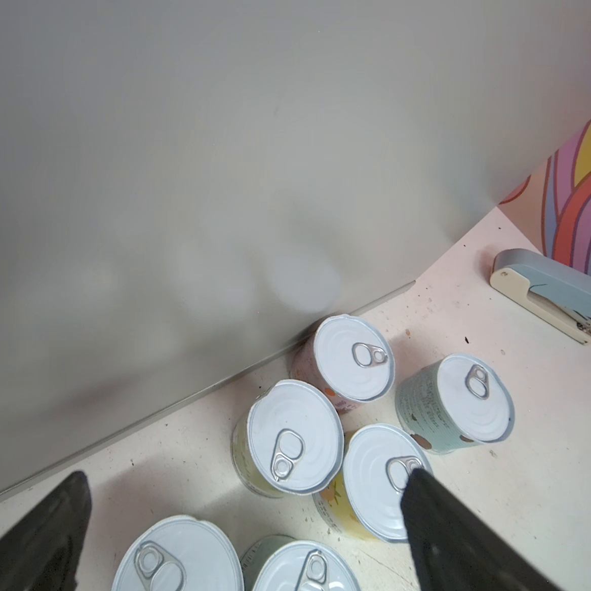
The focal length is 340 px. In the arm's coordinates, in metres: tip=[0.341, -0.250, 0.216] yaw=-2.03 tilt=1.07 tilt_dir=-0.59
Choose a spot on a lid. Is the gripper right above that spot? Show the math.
Lid: at (180, 564)
Where the gripper would land: (191, 520)
Offset right in the picture ≈ -0.005 m
Offset up in the picture ≈ -0.020 m
Picture right, in the arm's axes = (cos(yaw), sin(yaw)) = (cos(-2.03), sin(-2.03)) = (-0.443, -0.896)
Picture up, in the arm's axes = (-sin(yaw), cos(yaw)) = (0.896, -0.443)
Move = offset right × picture right + offset up × picture up = -0.005 × (-0.443, -0.896) + (-0.020) × (0.896, -0.443) = (-0.016, 0.013) m
Goal = tip + move = (0.341, -0.250) + (-0.016, 0.013) = (0.325, -0.237) m
Length of the move = √((-0.016)² + 0.013²) = 0.021 m
Lined up (within 0.02 m)? 0.021 ≥ 0.02, so no
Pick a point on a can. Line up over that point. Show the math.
Can: at (454, 403)
Where the gripper would land: (191, 520)
Offset right in the picture ≈ 0.218 m
Offset up in the picture ≈ 0.079 m
Picture right, in the arm's axes = (cos(yaw), sin(yaw)) = (cos(-2.03), sin(-2.03)) = (-0.443, -0.896)
Picture up, in the arm's axes = (-sin(yaw), cos(yaw)) = (0.896, -0.443)
Move = offset right × picture right + offset up × picture up = 0.218 × (-0.443, -0.896) + 0.079 × (0.896, -0.443) = (-0.026, -0.230) m
Goal = tip + move = (0.341, -0.250) + (-0.026, -0.230) = (0.315, -0.480) m
Length of the move = √((-0.026)² + (-0.230)²) = 0.231 m
Lined up before the move (within 0.02 m)? 0.231 ≥ 0.02, so no
